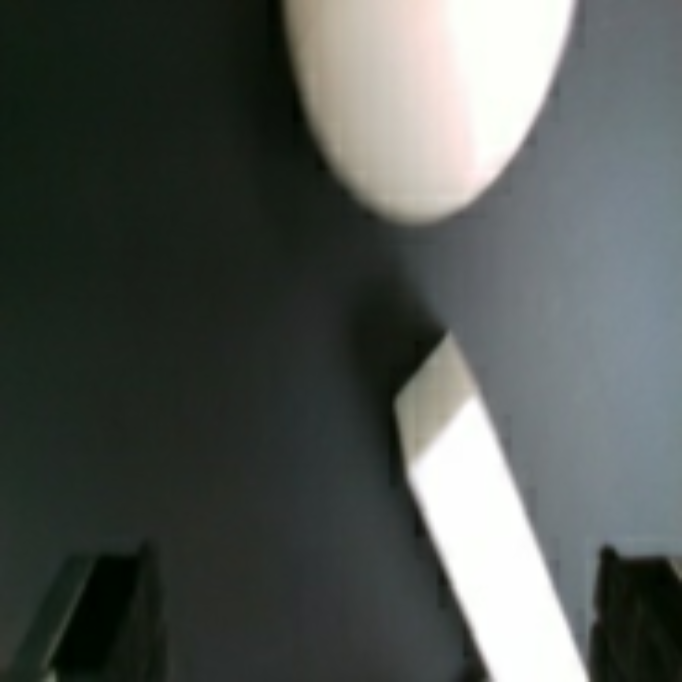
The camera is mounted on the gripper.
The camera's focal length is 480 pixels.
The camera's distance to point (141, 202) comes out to 141 millimetres.
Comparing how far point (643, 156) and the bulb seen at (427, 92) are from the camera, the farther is point (643, 156).
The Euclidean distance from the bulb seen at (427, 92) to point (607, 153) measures 83 millimetres.
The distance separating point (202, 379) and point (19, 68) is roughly 70 millimetres.
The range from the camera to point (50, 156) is 138 millimetres.
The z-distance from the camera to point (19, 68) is 134 millimetres.
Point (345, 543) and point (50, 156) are 110 millimetres apart.
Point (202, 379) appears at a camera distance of 149 millimetres.
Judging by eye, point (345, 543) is 158 millimetres from the camera.
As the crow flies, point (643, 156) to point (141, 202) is 148 millimetres.
